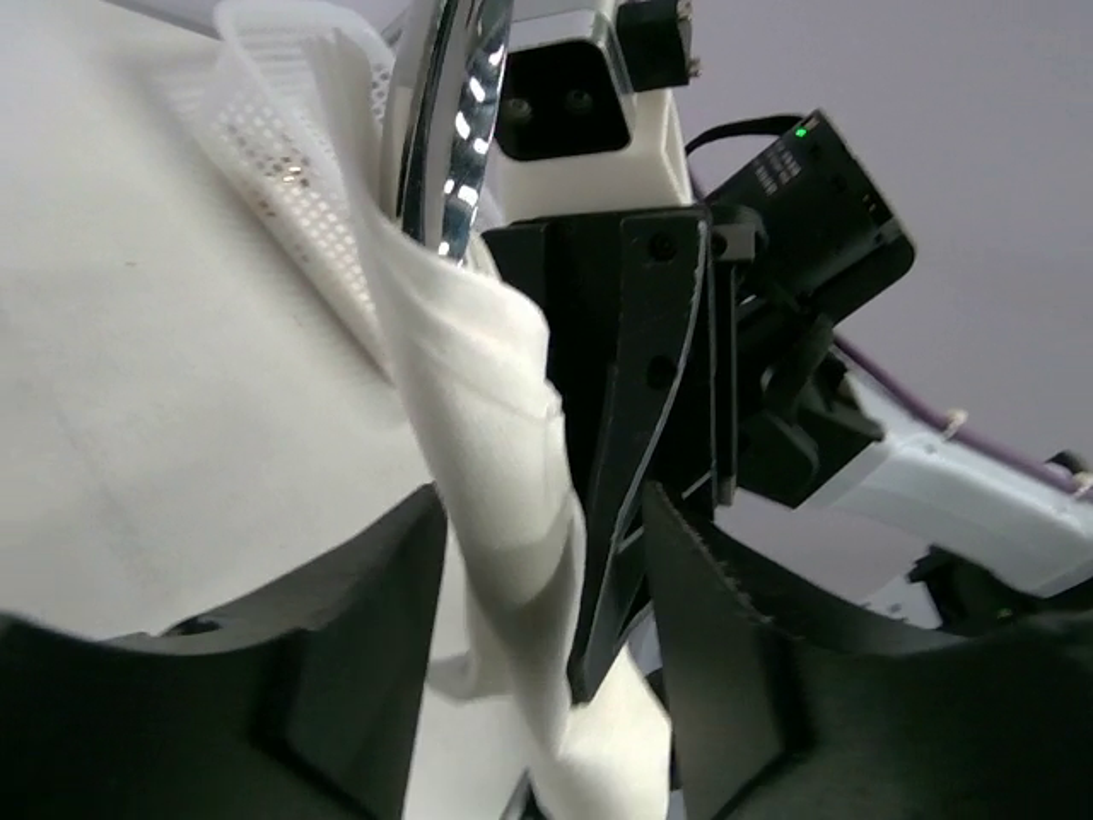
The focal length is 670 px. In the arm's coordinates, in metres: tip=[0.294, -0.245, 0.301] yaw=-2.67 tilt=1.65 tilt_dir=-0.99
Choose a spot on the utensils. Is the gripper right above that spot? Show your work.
Utensils: at (451, 137)
Spot straight below the gripper: (545, 497)
Offset right in the image: about -0.068 m
Offset up in the image: about 0.010 m
Image right, in the arm's axes = (cos(yaw), sin(yaw)) = (cos(-2.67), sin(-2.67)) = (-0.891, -0.454)
Image up, in the arm's axes = (-sin(yaw), cos(yaw)) = (0.454, -0.891)
Move = offset right * image right + offset up * image up = -0.068 * (-0.891, -0.454) + 0.010 * (0.454, -0.891) = (0.065, 0.022) m
Target = tip + move = (0.294, -0.245) + (0.065, 0.022) = (0.359, -0.223) m
Length of the move = sqrt(0.065^2 + 0.022^2) = 0.069 m
Lined up (within 0.02 m)? 0.069 >= 0.02, so no
